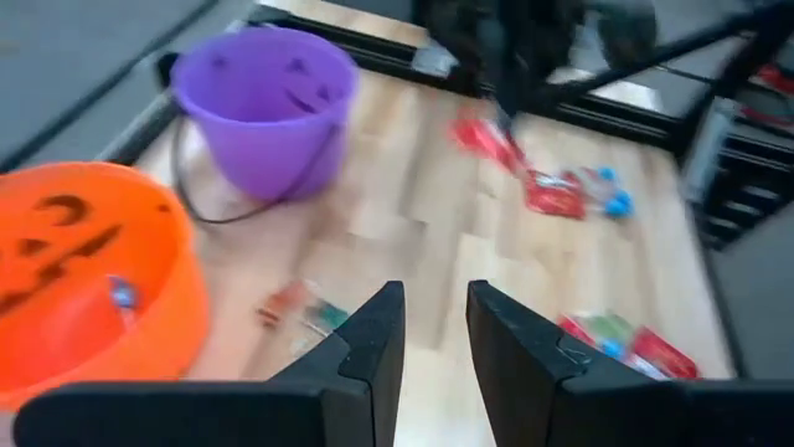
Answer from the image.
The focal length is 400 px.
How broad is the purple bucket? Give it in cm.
16.0 centimeters.
